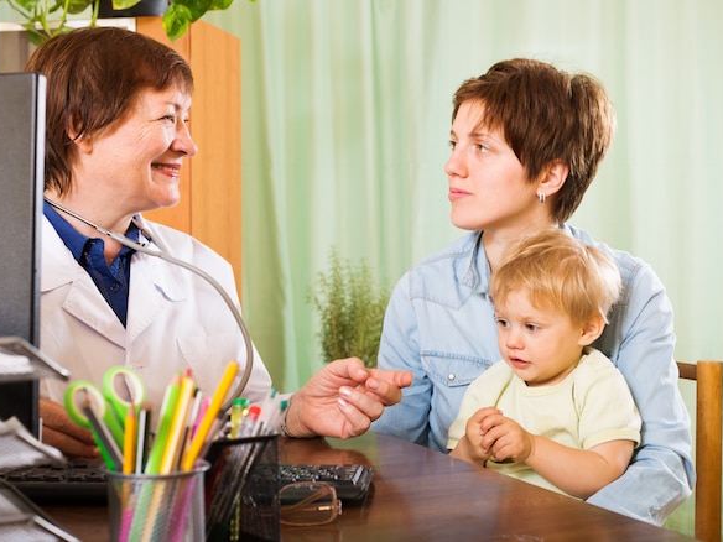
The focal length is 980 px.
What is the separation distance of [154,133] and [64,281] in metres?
0.31

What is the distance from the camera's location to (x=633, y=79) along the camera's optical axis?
3.52m

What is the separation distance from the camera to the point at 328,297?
142 inches

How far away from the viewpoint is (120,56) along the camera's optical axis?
1.71 meters

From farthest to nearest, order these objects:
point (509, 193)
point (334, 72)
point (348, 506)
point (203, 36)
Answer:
point (334, 72)
point (203, 36)
point (509, 193)
point (348, 506)

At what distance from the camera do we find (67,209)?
1685mm

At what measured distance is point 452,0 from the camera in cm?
364

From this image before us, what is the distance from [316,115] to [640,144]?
1185 mm

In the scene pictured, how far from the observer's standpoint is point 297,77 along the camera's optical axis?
3.72 meters

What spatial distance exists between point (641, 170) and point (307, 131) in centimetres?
123

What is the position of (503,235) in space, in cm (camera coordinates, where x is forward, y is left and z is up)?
(181, -26, 6)

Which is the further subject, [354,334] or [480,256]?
[354,334]

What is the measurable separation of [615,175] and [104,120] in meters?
2.30

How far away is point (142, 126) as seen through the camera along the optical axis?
67.5 inches

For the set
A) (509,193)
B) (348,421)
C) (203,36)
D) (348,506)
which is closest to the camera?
(348,506)

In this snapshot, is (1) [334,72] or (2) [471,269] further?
(1) [334,72]

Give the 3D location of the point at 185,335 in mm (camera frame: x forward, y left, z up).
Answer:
(1705, 306, -113)

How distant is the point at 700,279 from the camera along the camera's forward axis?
351 cm

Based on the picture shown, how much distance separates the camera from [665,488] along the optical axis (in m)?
1.45

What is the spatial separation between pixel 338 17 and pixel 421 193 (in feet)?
2.42

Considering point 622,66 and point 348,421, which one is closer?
point 348,421

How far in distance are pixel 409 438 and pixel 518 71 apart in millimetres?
696

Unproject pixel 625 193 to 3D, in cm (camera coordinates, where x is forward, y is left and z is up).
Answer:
(355, -95, 28)
